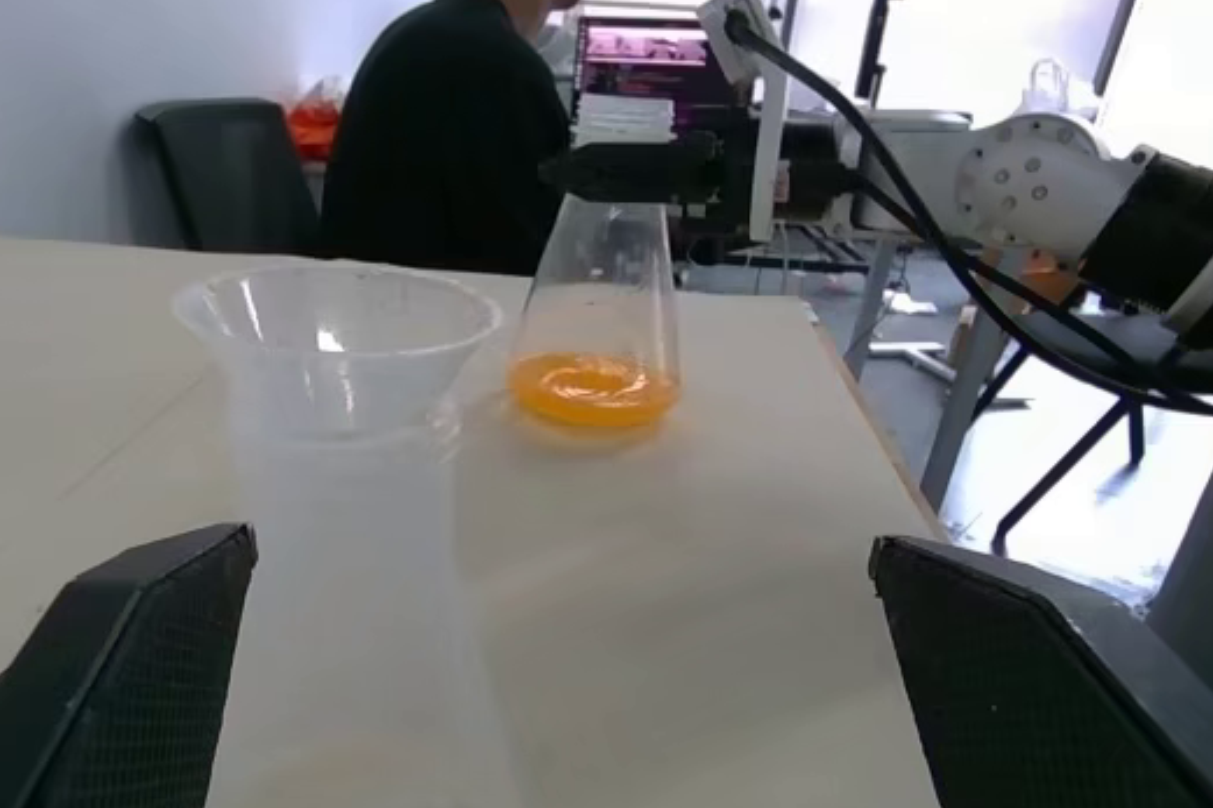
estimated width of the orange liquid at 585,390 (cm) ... 3.5
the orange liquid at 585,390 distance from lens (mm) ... 462
